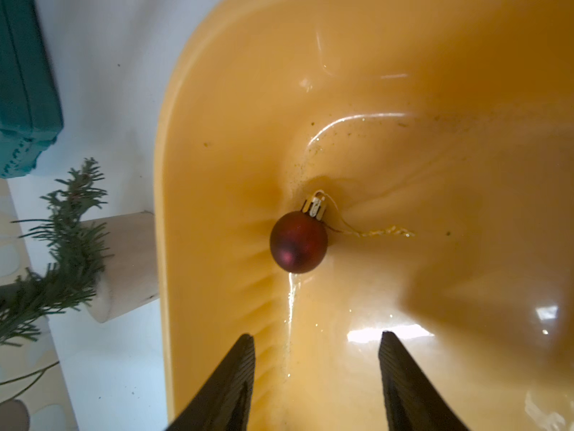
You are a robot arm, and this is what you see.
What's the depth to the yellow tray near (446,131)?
8.5 cm
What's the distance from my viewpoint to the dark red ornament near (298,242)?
10.8 cm
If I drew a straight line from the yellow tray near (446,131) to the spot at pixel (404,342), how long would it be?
8.8 cm
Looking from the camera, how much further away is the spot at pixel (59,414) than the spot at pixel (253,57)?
54.6 cm
